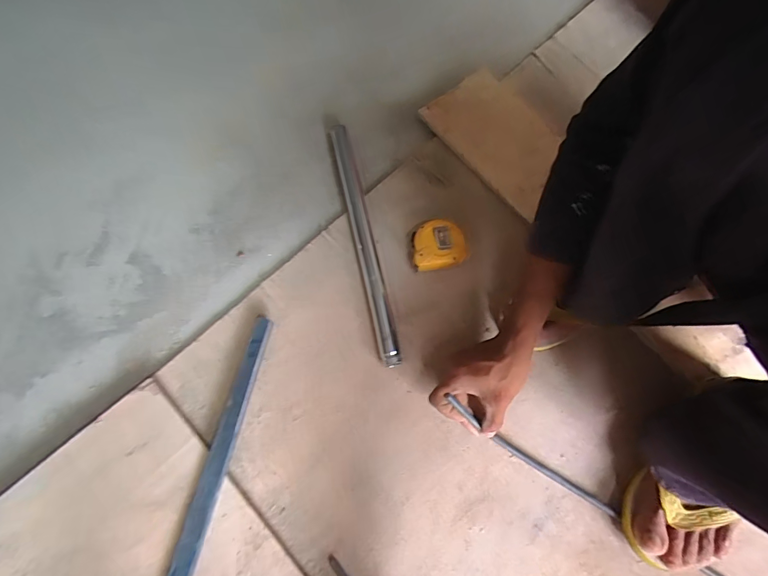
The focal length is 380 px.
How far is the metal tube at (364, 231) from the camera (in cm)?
51.2
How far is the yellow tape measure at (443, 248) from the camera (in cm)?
50.9
